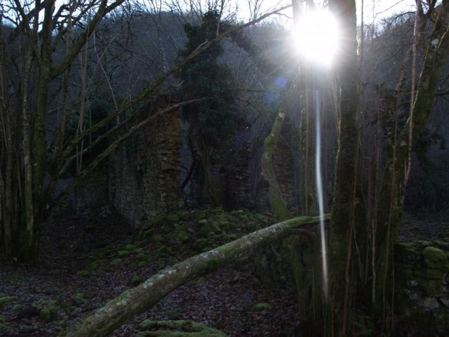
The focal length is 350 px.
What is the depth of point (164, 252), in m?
6.488
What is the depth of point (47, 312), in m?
3.430
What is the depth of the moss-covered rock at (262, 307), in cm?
401.2
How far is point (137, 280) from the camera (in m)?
5.258
